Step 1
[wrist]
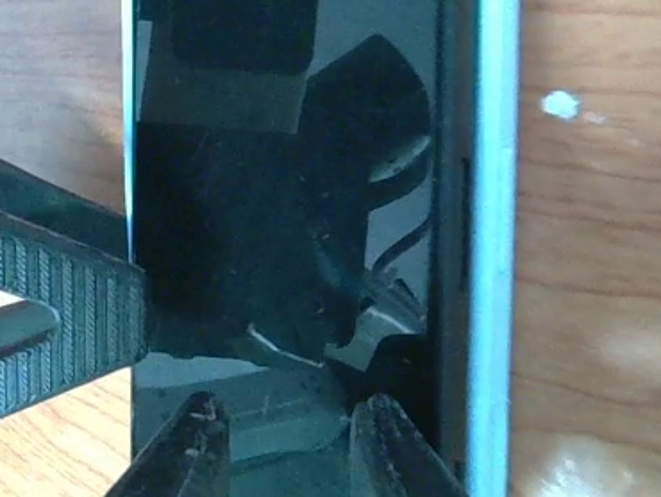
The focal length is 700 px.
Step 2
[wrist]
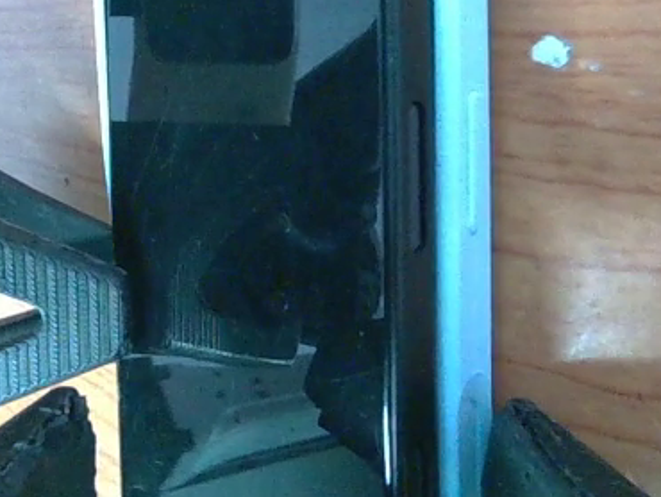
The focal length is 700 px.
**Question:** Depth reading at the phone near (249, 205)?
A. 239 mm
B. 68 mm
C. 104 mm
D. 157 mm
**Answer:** C.

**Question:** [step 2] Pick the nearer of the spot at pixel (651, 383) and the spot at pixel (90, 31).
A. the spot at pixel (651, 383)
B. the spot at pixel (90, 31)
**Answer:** A.

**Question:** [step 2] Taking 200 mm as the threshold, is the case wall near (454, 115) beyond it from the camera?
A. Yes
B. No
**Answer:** B.

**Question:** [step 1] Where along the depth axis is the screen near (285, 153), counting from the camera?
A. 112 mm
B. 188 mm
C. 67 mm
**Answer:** A.

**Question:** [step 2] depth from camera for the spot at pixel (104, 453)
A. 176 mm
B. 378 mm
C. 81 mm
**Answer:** A.

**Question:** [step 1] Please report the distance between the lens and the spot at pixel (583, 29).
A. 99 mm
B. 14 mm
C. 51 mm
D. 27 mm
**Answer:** A.

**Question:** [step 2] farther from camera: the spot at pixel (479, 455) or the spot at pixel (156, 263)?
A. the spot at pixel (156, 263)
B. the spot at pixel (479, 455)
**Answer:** A.

